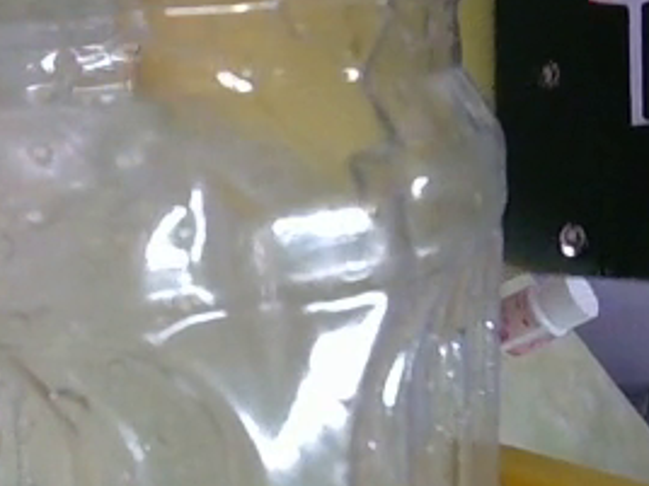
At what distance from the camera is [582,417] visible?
549 mm

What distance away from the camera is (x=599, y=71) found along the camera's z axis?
0.512 feet

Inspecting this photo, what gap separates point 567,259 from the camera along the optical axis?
156 millimetres

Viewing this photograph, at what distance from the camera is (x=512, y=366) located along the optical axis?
520 mm

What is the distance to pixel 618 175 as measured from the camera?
15.8cm

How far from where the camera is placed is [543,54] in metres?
0.152

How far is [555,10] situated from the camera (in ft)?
0.500

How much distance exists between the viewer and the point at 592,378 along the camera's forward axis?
579mm

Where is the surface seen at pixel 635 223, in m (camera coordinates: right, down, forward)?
(0.047, -0.004, 0.155)
